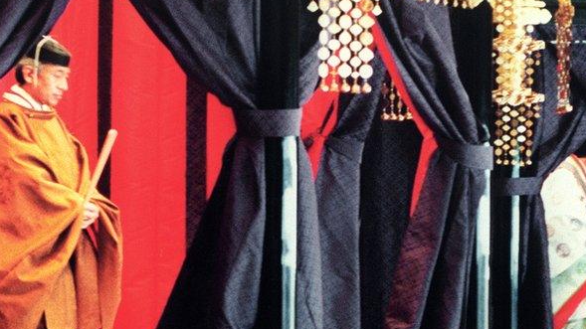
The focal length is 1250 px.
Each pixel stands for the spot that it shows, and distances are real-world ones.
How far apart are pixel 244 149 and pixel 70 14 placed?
45.1 inches

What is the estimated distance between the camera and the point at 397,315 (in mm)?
5236

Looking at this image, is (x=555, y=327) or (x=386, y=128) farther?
(x=555, y=327)

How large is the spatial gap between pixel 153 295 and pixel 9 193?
763 millimetres

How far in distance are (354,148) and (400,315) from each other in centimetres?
103

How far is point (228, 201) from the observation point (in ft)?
15.6

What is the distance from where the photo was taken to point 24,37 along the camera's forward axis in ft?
15.0

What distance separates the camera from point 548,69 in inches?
289

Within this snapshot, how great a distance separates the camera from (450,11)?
213 inches

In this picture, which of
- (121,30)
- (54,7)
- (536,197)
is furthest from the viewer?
(536,197)

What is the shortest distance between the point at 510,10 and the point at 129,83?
2422 mm

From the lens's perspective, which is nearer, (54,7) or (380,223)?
(54,7)

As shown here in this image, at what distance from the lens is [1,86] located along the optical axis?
206 inches

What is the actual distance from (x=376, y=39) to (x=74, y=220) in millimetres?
1455

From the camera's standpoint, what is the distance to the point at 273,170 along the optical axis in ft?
15.5

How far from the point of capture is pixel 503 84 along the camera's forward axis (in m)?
6.59

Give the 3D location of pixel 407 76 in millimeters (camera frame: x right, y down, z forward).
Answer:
(470, -363, 5155)

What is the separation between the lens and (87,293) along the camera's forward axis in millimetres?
5261

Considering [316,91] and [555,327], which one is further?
[555,327]

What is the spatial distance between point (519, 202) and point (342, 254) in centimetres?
164

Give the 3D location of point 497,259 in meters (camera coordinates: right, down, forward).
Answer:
(1.14, 0.53, 7.00)

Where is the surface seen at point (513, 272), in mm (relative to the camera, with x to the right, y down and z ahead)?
(1231, 604, 6978)

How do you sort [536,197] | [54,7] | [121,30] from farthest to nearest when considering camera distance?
[536,197] > [121,30] > [54,7]
